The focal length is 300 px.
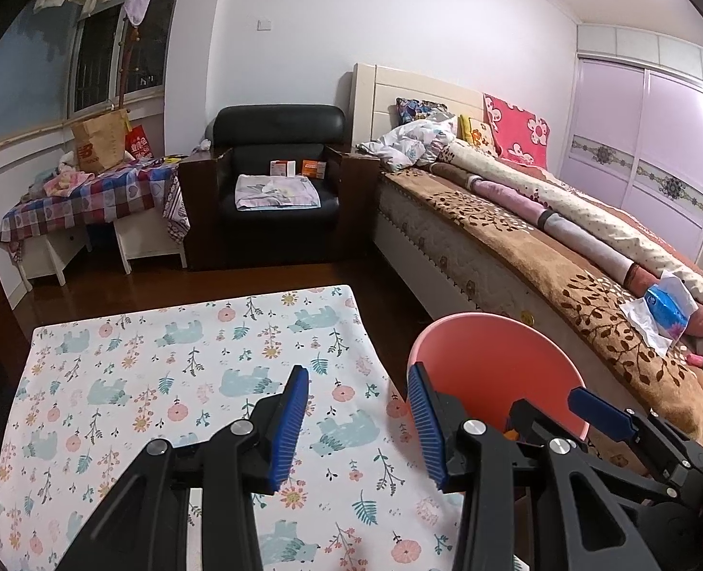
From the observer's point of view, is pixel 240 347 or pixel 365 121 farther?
pixel 365 121

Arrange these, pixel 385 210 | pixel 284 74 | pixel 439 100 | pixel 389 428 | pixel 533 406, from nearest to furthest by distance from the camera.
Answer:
pixel 533 406 < pixel 389 428 < pixel 385 210 < pixel 284 74 < pixel 439 100

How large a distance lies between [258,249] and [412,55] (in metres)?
1.681

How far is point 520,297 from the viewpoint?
0.620m

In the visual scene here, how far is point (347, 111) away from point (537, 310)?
1695mm

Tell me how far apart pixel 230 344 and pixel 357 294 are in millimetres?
981

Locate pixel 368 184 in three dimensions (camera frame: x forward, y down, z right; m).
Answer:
(1.302, -0.465, 0.074)

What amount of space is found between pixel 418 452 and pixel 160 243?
1471mm

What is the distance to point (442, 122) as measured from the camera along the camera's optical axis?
4.686ft

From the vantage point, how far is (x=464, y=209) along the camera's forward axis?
0.872 meters

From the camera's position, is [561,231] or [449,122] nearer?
[561,231]

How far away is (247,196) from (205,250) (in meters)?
0.327

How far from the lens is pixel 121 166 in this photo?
1169 mm

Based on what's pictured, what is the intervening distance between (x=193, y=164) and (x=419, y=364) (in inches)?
50.21

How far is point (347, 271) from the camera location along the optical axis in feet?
4.698

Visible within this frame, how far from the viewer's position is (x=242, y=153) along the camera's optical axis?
1463mm

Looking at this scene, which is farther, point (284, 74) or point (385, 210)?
point (284, 74)

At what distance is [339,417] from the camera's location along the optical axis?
261 mm

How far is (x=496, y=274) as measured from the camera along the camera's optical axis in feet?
2.287

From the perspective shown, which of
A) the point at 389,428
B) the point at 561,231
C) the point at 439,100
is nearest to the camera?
the point at 389,428

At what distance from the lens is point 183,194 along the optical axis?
108.6 centimetres

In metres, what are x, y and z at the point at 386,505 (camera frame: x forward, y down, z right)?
(0.187, 0.175, 0.027)

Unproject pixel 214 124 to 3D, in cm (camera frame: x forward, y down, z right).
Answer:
(142.0, -95.2, -80.8)
